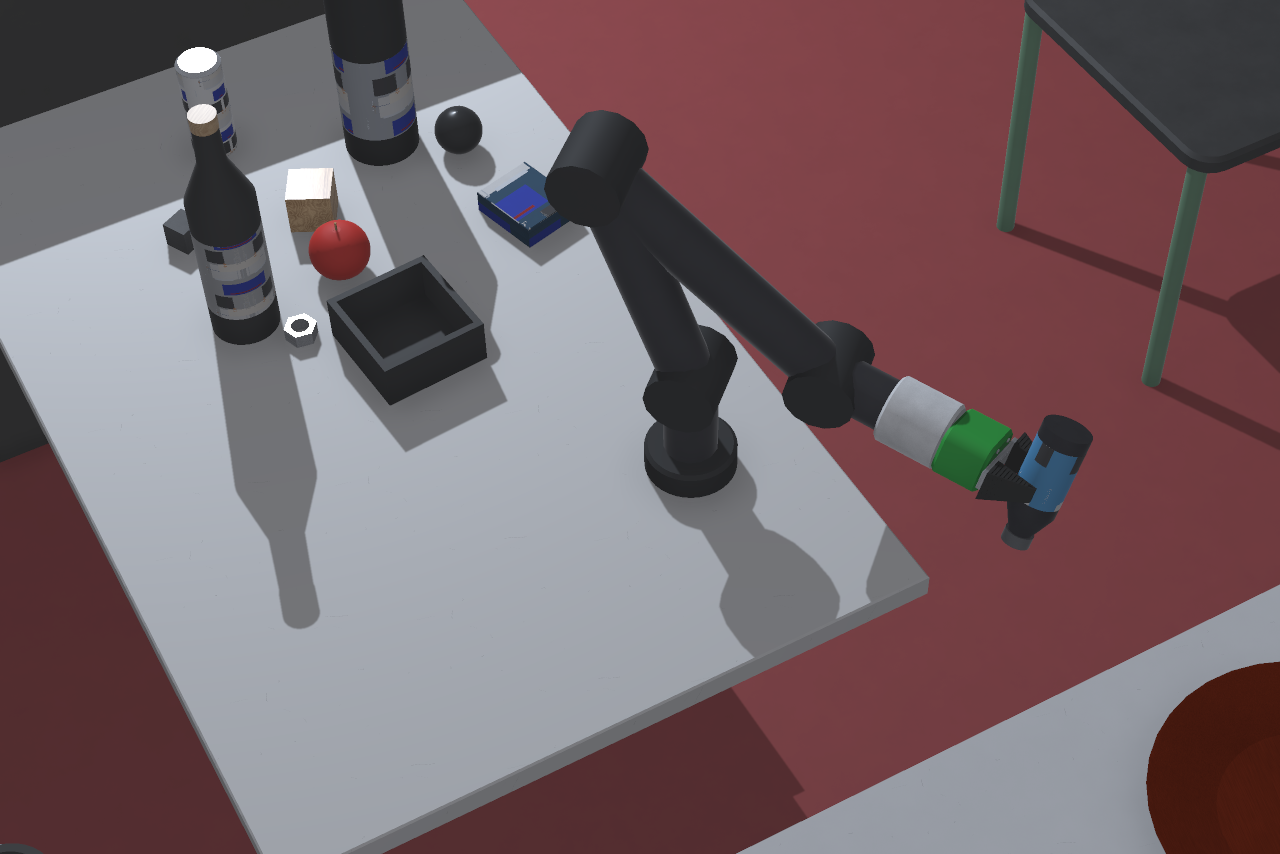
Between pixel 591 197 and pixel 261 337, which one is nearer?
pixel 591 197

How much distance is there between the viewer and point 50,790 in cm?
297.8

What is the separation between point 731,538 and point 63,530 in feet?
4.312

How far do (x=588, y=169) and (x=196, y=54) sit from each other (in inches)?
30.00

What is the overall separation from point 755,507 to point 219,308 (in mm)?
624

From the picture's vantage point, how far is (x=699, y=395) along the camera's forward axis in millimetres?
2237

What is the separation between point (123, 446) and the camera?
7.931ft

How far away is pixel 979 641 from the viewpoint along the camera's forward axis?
310.4 centimetres

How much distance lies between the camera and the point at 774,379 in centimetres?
342.6

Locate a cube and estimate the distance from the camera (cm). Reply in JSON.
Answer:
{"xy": [178, 232], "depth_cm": 258.4}

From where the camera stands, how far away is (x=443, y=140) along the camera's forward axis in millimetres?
2675

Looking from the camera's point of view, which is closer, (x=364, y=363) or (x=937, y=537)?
(x=364, y=363)

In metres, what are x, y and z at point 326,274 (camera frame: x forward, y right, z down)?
(2.546, -0.349, -0.170)

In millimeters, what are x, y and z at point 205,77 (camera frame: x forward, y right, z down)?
(2612, -497, -399)

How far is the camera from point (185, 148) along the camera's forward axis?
2.724m

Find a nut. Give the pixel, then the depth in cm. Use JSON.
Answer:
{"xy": [300, 325], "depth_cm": 252.0}

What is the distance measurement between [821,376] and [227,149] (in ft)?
2.808

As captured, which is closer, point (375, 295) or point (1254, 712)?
point (1254, 712)

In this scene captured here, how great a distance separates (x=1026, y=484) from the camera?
2.200 metres
